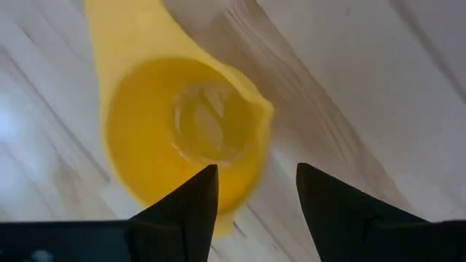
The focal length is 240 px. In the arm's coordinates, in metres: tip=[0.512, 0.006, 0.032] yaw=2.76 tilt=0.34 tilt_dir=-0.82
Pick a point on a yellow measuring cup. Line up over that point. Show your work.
Yellow measuring cup: pixel (186, 112)
Going straight down, the gripper lands at: (268, 156)
Gap right in the image ≈ -0.048 m
Gap up in the image ≈ 0.025 m
Image right, in the arm's axes = (cos(yaw), sin(yaw)) = (cos(2.76), sin(2.76)) = (-0.928, 0.372)
Image up, in the arm's axes = (-sin(yaw), cos(yaw)) = (-0.372, -0.928)
Move = gap right × image right + gap up × image up = -0.048 × (-0.928, 0.372) + 0.025 × (-0.372, -0.928) = (0.035, -0.041) m
Target = tip + move = (0.512, 0.006) + (0.035, -0.041) = (0.547, -0.035) m
Length of the move = √(0.035² + (-0.041)²) = 0.054 m
Lined up before the move (within 0.02 m)? 0.054 ≥ 0.02, so no
